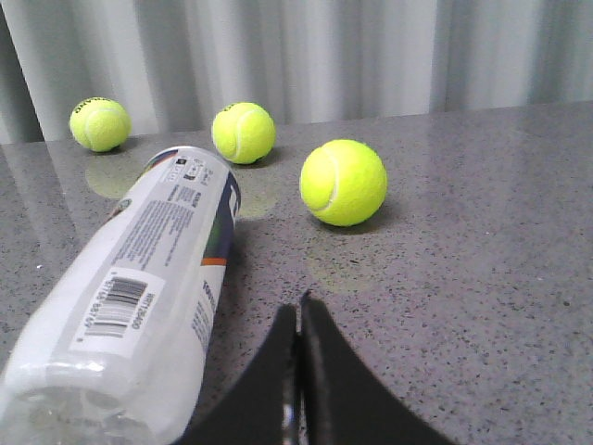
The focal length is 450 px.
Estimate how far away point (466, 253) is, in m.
0.303
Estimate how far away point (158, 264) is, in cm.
19.6
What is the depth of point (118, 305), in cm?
16.9
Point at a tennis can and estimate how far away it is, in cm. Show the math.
Position in the image: (148, 279)
Edge pixels: (55, 286), (212, 320)
Size in pixels = √((212 − 55)² + (320 − 286)²) = 161 px
Actual size ≈ 6.5 cm
Depth = focal length × actual size ÷ size in pixels = 450 × 6.5 ÷ 161 = 18.2 cm
